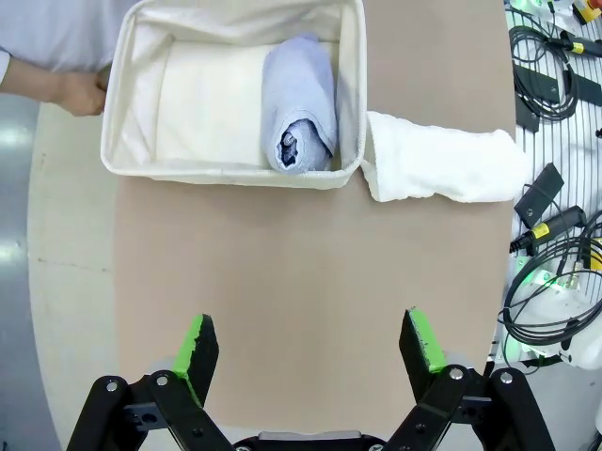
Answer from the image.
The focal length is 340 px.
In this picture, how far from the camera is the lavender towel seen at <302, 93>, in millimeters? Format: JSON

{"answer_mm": 331}

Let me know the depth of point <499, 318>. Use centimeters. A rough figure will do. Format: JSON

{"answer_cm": 56}

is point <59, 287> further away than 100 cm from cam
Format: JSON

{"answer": true}

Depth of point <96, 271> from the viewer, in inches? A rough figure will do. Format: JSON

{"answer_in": 51}

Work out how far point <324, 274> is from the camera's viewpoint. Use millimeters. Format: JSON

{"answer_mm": 461}

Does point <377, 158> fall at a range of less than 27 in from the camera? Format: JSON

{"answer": true}

